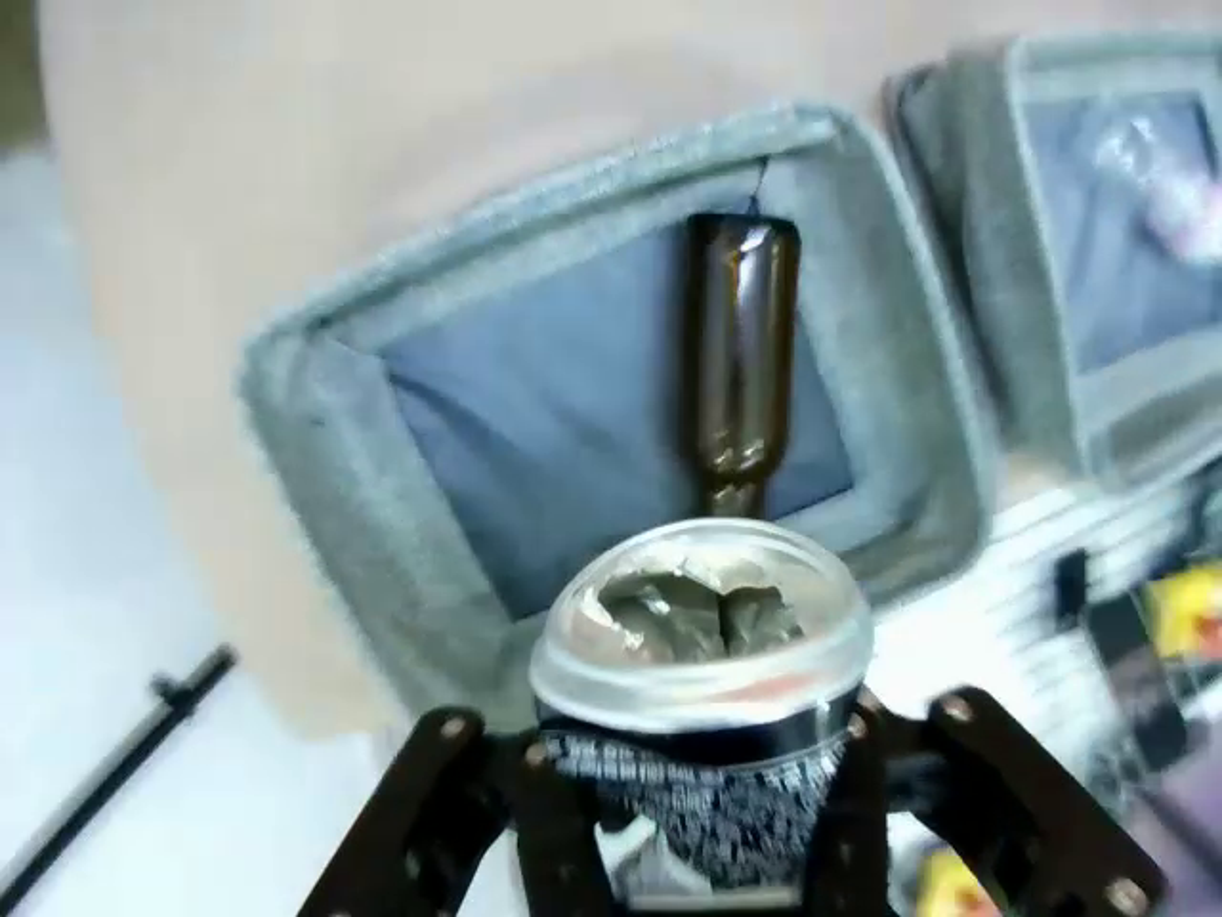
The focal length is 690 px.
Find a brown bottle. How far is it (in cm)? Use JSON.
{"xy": [743, 344], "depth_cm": 28.5}
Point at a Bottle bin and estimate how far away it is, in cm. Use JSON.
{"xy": [327, 449], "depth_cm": 32.2}
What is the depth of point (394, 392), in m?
0.339
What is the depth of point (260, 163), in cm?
31.5
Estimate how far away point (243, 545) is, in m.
0.367
